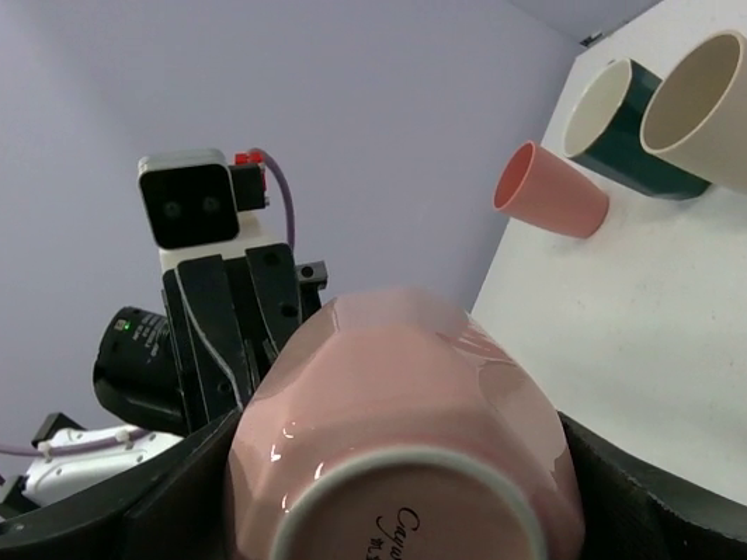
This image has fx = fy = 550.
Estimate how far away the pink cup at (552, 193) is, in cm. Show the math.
Actual span ≈ 12.0 cm
Endpoints: (504, 170), (603, 219)
Apparent span = sqrt((603 - 504)^2 + (219 - 170)^2) = 110 px
Depth = focal length * actual span / apparent span = 550 * 12.0 / 110 = 60.0 cm
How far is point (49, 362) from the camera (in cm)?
76.8
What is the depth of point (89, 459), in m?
0.436
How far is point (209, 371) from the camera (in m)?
0.242
